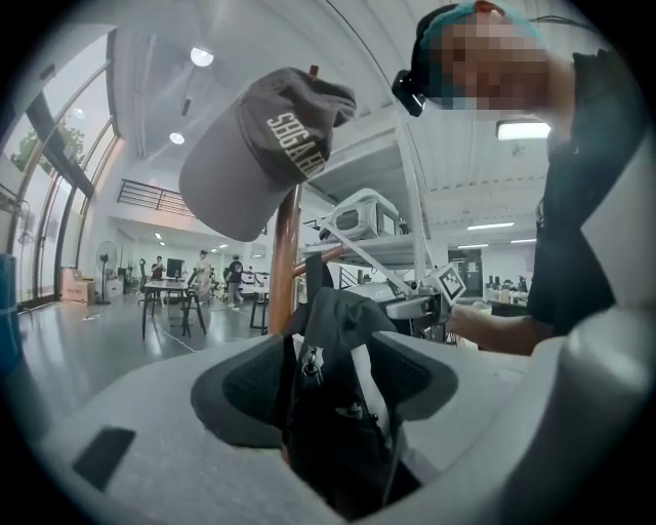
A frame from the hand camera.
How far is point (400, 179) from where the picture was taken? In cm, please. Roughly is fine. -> 77
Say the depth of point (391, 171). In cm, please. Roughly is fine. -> 71
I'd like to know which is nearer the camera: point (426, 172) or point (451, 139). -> point (451, 139)
